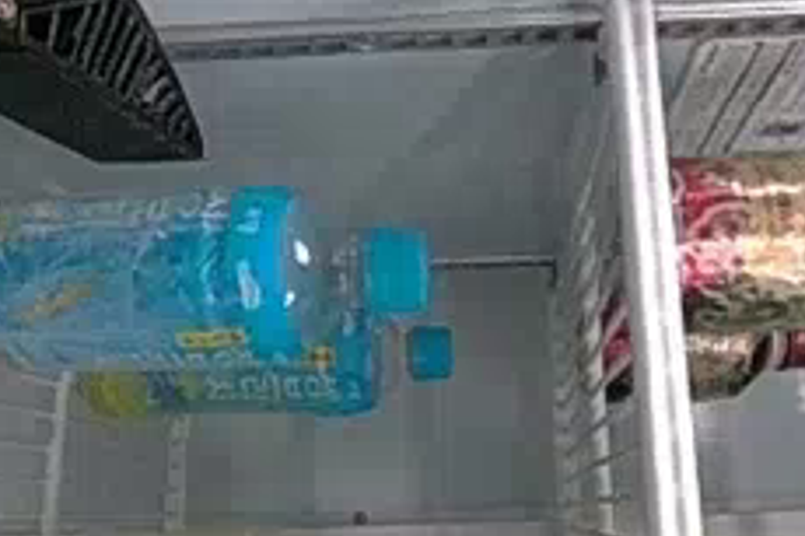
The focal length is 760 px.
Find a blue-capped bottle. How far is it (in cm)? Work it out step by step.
Location: (190, 278)
Edges: (132, 200), (139, 365)
Apparent span = √((139 − 132)² + (365 − 200)²) = 165 px
Real span ≈ 5.8 cm
Distance from the camera = focal length × real span ÷ apparent span = 760 × 5.8 ÷ 165 = 26.7 cm
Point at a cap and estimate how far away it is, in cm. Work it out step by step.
Location: (397, 257)
Edges: (395, 229), (395, 317)
Apparent span = 317 − 229 = 88 px
Real span ≈ 3.1 cm
Distance from the camera = focal length × real span ÷ apparent span = 760 × 3.1 ÷ 88 = 26.8 cm
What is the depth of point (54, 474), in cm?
39.7
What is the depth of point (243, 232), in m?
0.25
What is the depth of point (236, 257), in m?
0.25
